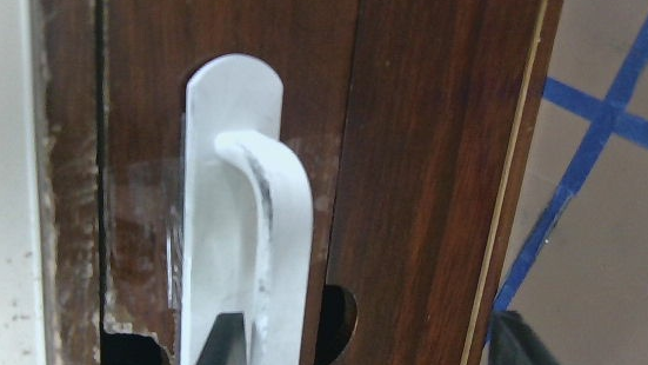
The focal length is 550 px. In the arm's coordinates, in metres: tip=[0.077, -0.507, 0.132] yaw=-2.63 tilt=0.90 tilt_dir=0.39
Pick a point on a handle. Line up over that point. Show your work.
Handle: at (265, 269)
Where the gripper would land: (595, 261)
Gap right in the picture ≈ -0.003 m
Gap up in the picture ≈ 0.022 m
Picture right, in the arm's axes = (cos(yaw), sin(yaw)) = (cos(-2.63), sin(-2.63)) = (-0.872, -0.490)
Picture up, in the arm's axes = (-sin(yaw), cos(yaw)) = (0.490, -0.872)
Move = gap right × picture right + gap up × picture up = -0.003 × (-0.872, -0.490) + 0.022 × (0.490, -0.872) = (0.013, -0.018) m
New position = tip + move = (0.077, -0.507) + (0.013, -0.018) = (0.090, -0.525) m
Distance to move = √(0.013² + (-0.018)²) = 0.022 m
Lined up to begin with (within 0.02 m)? 0.022 ≥ 0.02, so no
